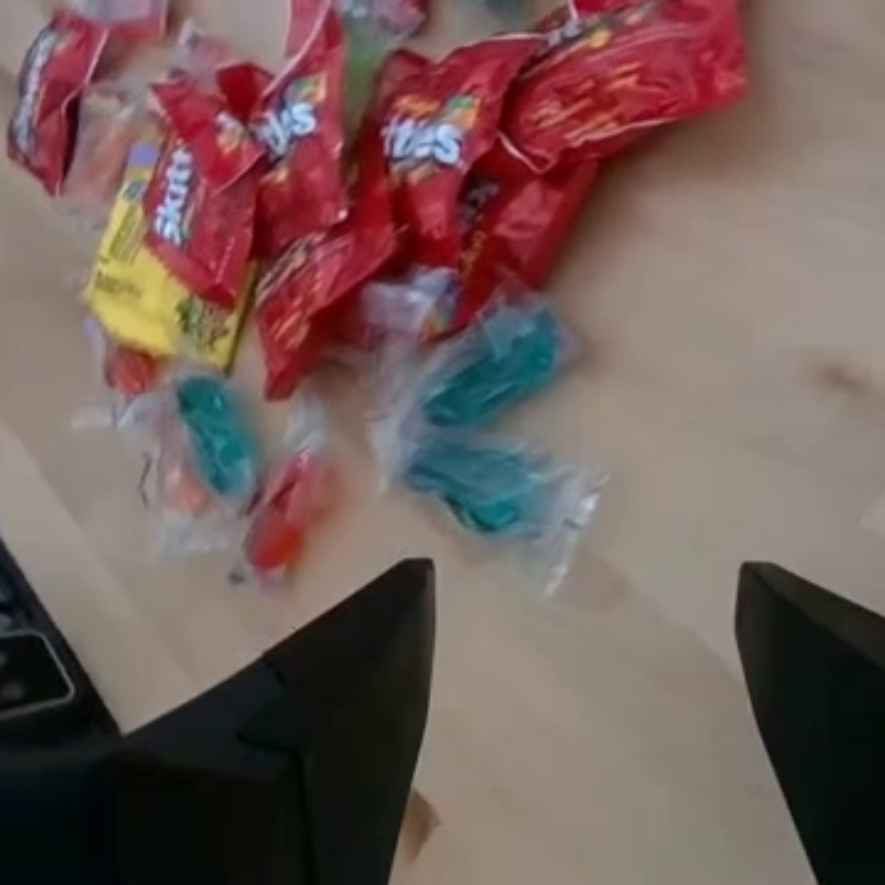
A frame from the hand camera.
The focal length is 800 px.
Does a band rising from the image's bottom edge touch the yellow packet located at (170, 323) before it touches the red packet located at (65, 47)?
=> yes
If this photo were rotated 360 degrees, which side would the red packet located at (65, 47) be on, left or right?
=> left
Discarding the one that sits lower in the picture, which of the red packet located at (65, 47) or the yellow packet located at (170, 323) is kept?
=> the red packet
